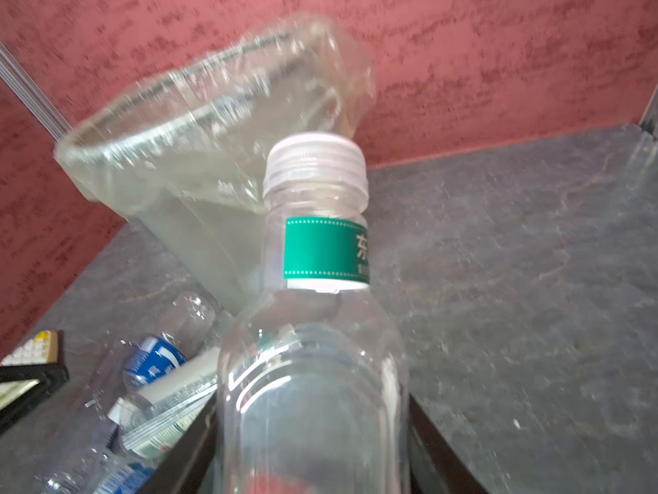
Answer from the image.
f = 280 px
Q1. What's farther from the viewpoint: the spot at x=50, y=343 or the spot at x=554, y=408?
A1. The spot at x=50, y=343

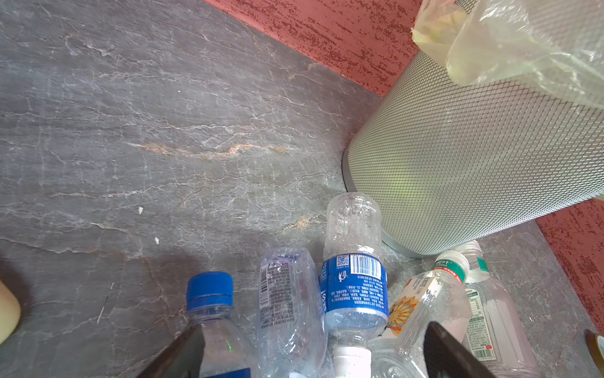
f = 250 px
Q2. What's farther from the viewpoint: the spot at x=179, y=38 or the spot at x=338, y=327?
A2. The spot at x=179, y=38

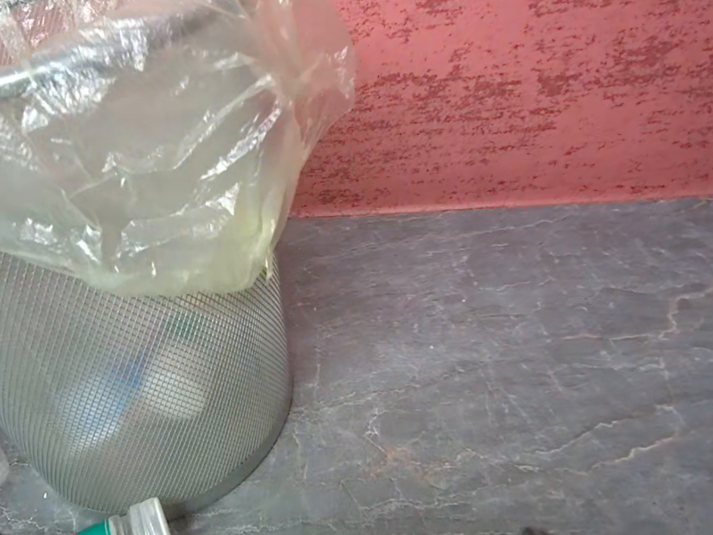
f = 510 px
Q3. What's farther from the viewpoint: the spot at x=370, y=483 or the spot at x=518, y=52?
A3. The spot at x=518, y=52

